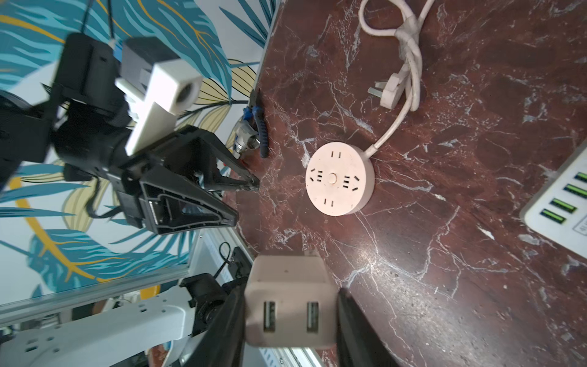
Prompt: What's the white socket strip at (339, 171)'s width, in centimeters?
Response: 10.3

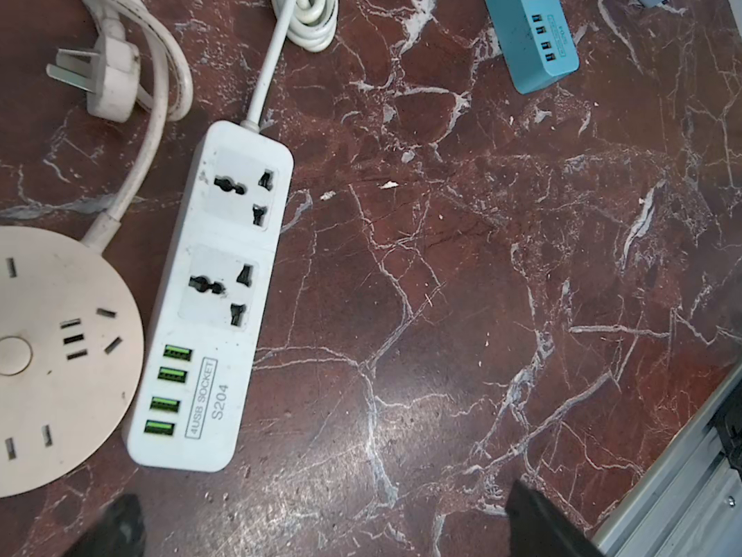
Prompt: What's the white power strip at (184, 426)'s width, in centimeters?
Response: 5.1

